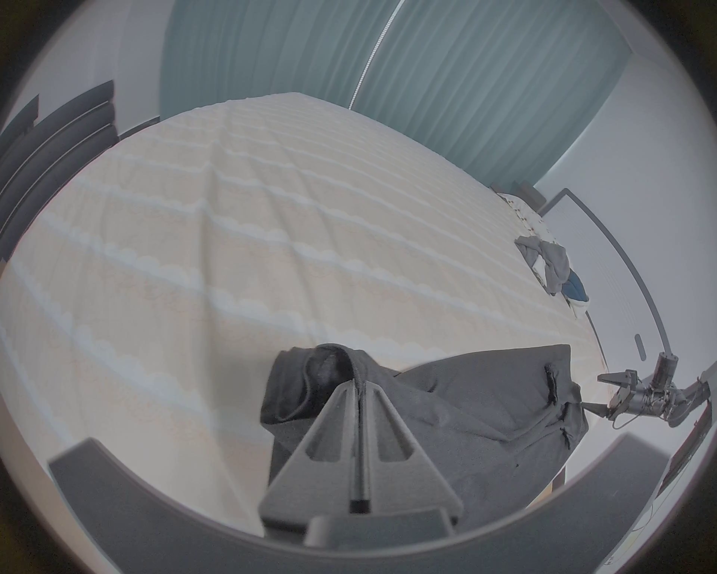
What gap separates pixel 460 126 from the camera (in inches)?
40.07

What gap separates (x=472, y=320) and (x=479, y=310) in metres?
0.032

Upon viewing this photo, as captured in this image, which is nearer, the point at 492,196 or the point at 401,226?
the point at 401,226

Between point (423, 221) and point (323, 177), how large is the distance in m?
0.181

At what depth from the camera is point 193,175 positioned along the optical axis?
0.574 ft

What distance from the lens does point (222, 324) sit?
0.116 meters

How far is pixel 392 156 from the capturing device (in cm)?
49.0

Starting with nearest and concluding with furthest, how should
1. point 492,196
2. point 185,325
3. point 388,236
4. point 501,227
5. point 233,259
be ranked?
point 185,325
point 233,259
point 388,236
point 501,227
point 492,196

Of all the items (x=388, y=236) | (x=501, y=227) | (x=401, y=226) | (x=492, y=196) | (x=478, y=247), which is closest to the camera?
(x=388, y=236)

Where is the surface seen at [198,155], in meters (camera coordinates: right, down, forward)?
(-0.232, -0.192, 0.198)

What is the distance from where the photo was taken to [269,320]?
0.437 feet

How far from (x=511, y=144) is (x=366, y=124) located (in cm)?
130.6

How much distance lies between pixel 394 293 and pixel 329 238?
9.0 centimetres

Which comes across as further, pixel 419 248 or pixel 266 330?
pixel 419 248

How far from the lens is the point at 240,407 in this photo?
9.5 centimetres

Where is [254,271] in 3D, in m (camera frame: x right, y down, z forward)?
(-0.085, -0.012, 0.147)

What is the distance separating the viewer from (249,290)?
138 mm

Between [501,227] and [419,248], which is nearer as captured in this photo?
[419,248]

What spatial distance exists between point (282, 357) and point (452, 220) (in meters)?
0.412

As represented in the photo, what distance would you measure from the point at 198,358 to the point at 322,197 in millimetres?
222

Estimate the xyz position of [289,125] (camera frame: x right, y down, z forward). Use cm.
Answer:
(-16.2, -38.9, 36.8)

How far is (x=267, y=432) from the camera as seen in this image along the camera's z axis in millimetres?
92

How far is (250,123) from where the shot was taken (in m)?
0.311
